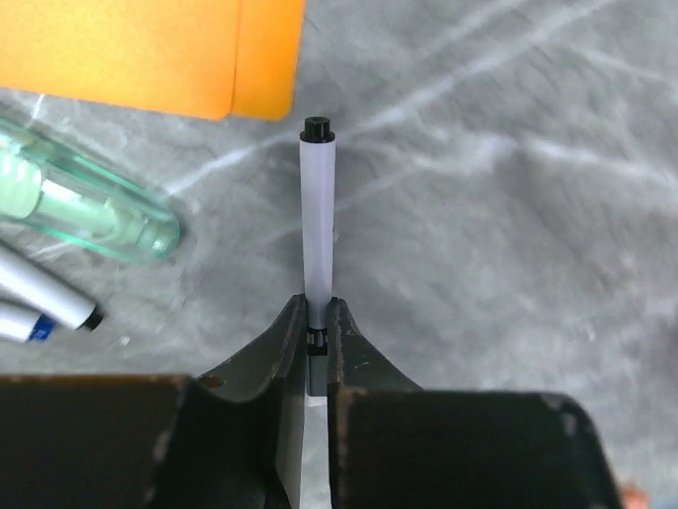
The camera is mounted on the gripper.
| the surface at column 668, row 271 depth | 0.18m |
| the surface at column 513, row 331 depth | 0.19m |
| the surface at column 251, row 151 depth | 0.12m |
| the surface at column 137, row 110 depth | 0.11m |
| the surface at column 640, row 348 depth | 0.21m |
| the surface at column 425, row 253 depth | 0.16m |
